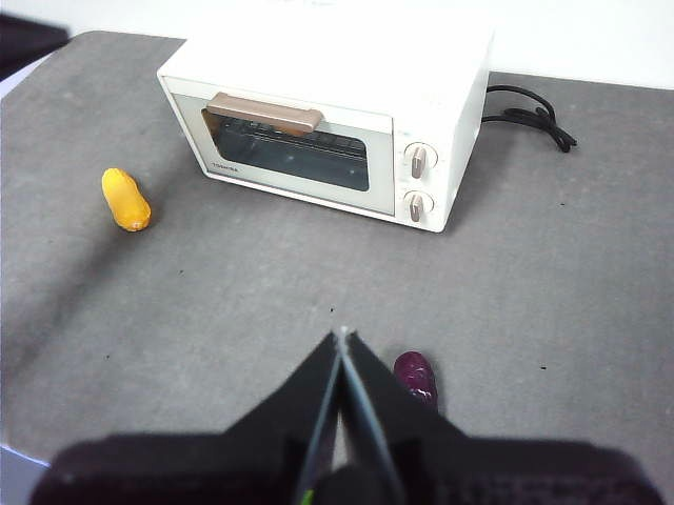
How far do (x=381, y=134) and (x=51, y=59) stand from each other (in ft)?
2.767

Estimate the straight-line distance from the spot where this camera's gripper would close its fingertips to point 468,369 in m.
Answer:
0.432

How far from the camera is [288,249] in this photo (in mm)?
647

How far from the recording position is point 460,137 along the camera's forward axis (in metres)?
0.533

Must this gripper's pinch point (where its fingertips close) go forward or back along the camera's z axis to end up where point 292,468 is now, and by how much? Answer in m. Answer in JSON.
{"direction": "back", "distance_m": 0.071}

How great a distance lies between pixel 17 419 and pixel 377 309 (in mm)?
429

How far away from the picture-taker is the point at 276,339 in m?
0.570

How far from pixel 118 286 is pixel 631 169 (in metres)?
0.728

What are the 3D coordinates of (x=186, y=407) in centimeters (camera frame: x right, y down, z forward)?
(-17.6, 17.5, 53.0)

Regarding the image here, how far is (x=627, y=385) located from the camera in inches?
19.88

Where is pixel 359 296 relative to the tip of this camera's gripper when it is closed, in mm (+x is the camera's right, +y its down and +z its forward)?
(18, 31, 463)

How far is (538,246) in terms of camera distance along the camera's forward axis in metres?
0.617

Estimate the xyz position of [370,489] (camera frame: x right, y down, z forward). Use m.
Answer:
(0.004, 0.042, 0.083)

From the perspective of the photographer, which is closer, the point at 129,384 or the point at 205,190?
the point at 129,384

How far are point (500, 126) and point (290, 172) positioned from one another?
357 mm

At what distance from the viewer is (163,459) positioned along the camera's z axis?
0.054m

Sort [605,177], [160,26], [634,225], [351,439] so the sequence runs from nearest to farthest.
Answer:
[351,439]
[634,225]
[605,177]
[160,26]

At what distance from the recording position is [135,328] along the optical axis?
0.594 m

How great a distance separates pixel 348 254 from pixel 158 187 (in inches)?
12.84

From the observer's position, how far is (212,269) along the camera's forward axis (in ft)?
2.093

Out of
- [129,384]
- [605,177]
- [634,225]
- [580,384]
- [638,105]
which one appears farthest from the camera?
[638,105]

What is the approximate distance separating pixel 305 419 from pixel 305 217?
60.4cm

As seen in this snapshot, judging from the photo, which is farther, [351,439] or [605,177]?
[605,177]

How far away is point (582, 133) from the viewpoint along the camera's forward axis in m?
0.731

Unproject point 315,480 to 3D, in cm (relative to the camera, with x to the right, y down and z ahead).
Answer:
(-0.5, 4.1, 8.5)

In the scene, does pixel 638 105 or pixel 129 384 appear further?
pixel 638 105

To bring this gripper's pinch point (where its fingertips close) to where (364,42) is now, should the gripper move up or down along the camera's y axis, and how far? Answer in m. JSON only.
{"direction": "up", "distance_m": 0.276}
